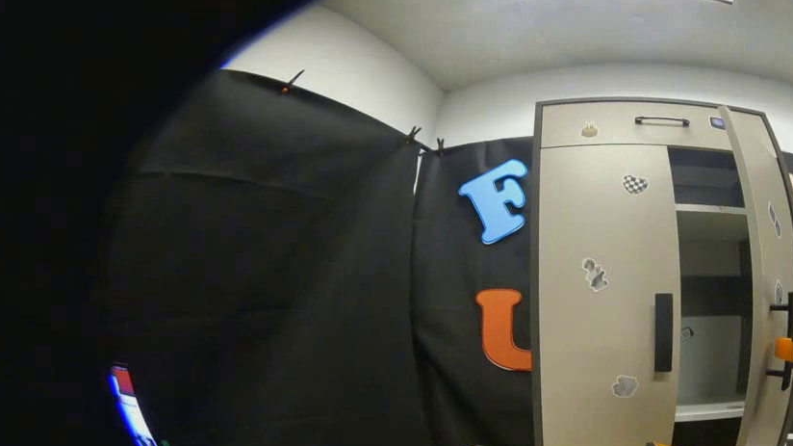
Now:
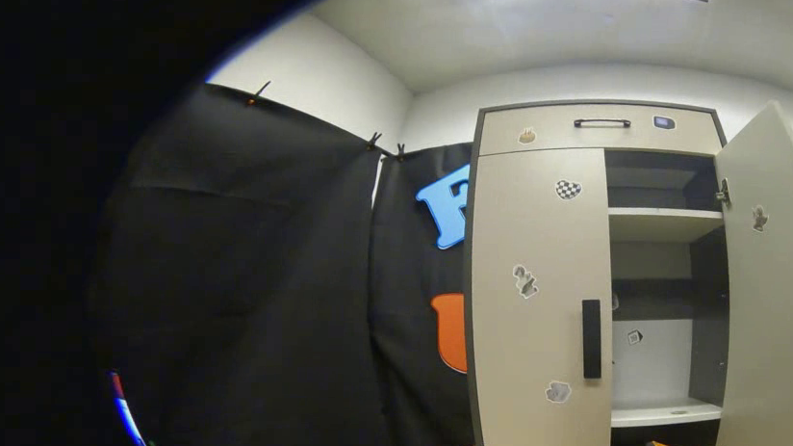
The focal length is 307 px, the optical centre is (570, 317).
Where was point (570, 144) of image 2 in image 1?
[633, 141]
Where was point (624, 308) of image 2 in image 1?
[685, 304]
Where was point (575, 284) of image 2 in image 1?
[644, 278]
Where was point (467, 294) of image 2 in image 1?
[529, 287]
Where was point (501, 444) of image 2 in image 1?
[559, 440]
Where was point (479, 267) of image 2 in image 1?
[547, 259]
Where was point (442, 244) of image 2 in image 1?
[487, 239]
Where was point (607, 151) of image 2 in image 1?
[670, 149]
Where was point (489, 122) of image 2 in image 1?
[548, 116]
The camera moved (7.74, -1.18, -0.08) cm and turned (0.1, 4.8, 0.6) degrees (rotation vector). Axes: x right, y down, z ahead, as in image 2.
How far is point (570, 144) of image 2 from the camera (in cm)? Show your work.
Same point in image 1: (633, 141)
Lens distortion: too large to triangulate
Estimated depth ≈ 51.5 cm
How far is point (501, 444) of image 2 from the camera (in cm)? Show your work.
Same point in image 1: (559, 440)
Lens distortion: too large to triangulate
Estimated depth ≈ 55.8 cm
